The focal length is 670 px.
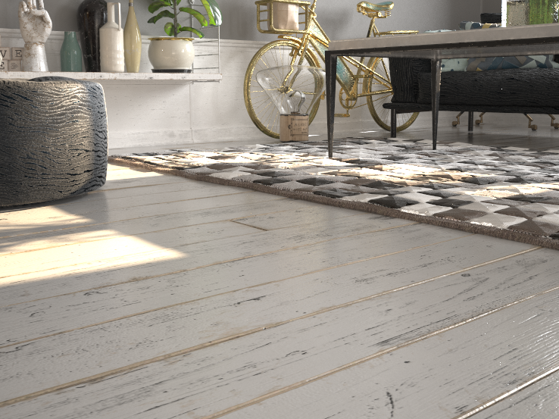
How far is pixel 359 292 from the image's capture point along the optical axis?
107 centimetres

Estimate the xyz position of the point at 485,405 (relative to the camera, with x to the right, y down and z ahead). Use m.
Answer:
(0.21, 0.20, 0.70)

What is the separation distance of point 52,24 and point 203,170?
137 centimetres

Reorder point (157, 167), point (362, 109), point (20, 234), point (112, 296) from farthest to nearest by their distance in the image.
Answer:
point (362, 109) > point (157, 167) > point (20, 234) > point (112, 296)

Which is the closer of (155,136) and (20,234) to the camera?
(20,234)

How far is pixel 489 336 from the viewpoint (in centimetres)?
88

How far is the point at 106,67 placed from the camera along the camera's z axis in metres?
3.16

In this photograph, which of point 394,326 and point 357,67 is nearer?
point 394,326

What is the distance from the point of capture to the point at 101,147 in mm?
1981

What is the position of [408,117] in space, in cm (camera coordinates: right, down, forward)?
(92, -65, 473)

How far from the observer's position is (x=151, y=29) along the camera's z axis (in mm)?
3574

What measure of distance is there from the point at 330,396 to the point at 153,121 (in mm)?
3115

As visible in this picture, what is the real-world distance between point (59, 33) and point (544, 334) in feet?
9.62

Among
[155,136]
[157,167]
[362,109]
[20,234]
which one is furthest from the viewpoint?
[362,109]

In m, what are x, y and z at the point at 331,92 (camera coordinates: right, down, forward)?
(0.21, -0.48, 2.73)

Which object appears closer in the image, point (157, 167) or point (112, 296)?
point (112, 296)

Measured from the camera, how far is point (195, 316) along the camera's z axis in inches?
37.8

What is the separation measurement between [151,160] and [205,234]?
4.38 feet

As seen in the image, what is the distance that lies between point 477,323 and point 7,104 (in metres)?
1.29

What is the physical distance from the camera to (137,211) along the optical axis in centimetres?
173

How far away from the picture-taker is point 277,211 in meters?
1.75

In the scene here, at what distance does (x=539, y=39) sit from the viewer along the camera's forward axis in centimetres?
200

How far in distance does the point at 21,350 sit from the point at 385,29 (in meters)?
4.30
